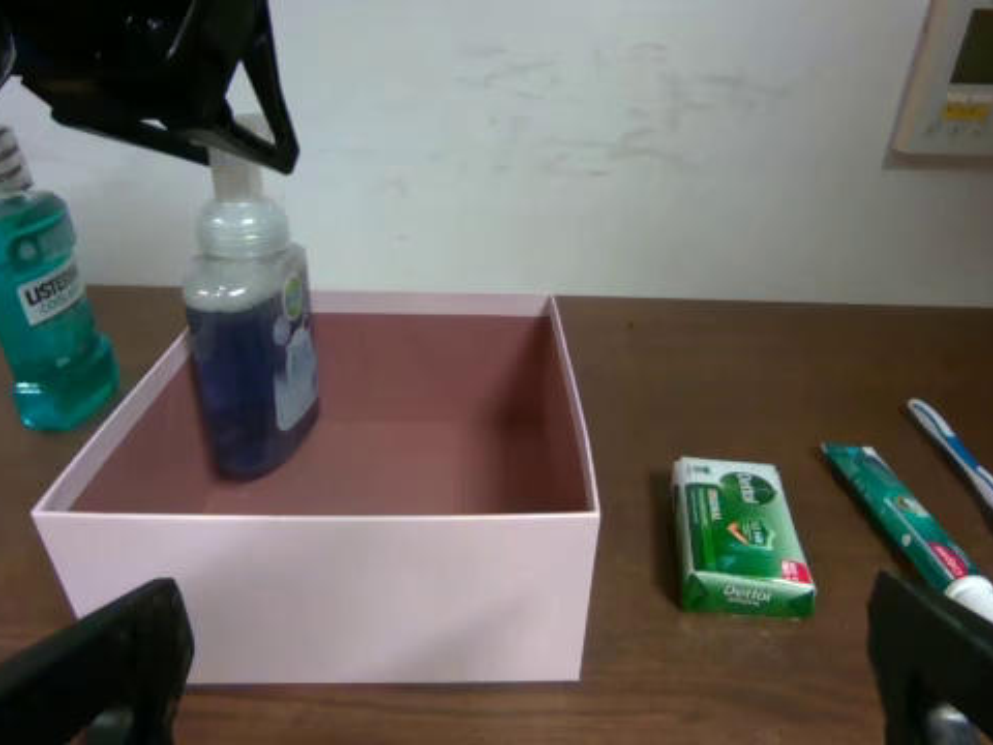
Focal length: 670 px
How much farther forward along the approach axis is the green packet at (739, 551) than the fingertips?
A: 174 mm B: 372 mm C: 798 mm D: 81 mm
A: 174 mm

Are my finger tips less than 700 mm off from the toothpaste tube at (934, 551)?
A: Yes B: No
A: Yes

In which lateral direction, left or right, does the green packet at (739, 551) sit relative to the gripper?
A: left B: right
B: right

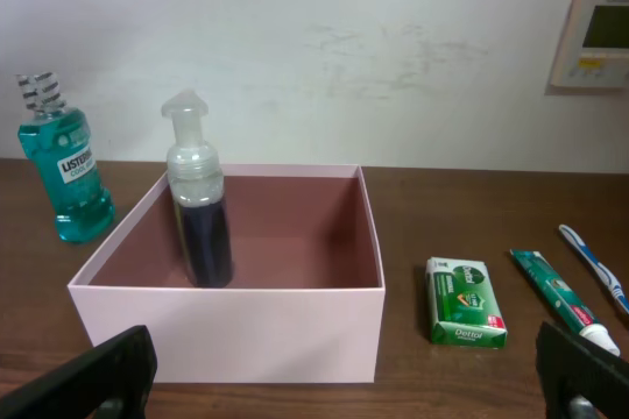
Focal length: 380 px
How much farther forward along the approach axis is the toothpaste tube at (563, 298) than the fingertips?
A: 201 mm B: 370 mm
A: 201 mm

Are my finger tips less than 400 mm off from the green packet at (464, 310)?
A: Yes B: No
A: Yes

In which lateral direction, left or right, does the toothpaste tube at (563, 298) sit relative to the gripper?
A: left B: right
B: right

